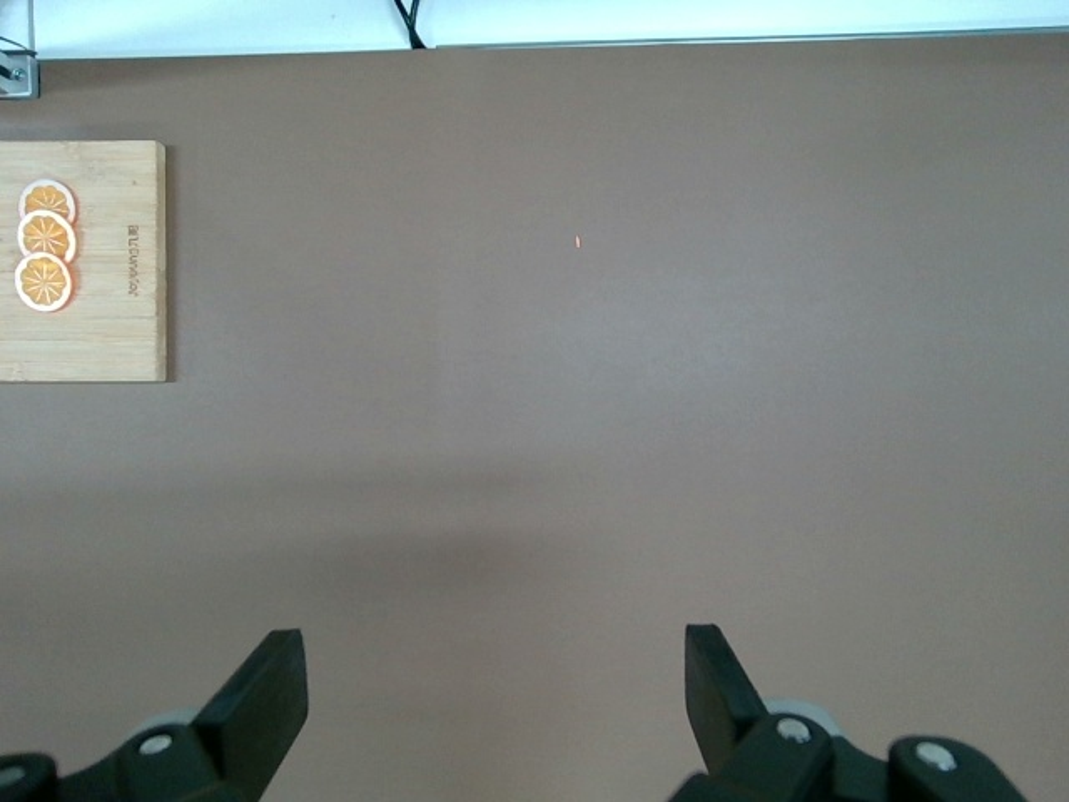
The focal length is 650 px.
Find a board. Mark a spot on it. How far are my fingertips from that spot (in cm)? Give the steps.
Where the fingertips would meet: pixel (496, 639), depth ≈ 16.4 cm
Board: pixel (109, 333), depth ≈ 63.7 cm
Forward = object depth − fingertip depth = 63.7 − 16.4 = 47.3 cm
Right of the fingertips ≈ -41.6 cm
Down from the fingertips ≈ -13.0 cm
Straight-line distance = √(forward² + right² + down²) = √(47.3² + (-41.6)² + (-13.0)²) = 64.3 cm
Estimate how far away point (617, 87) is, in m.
0.626
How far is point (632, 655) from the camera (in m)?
0.633
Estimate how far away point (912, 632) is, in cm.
62.3
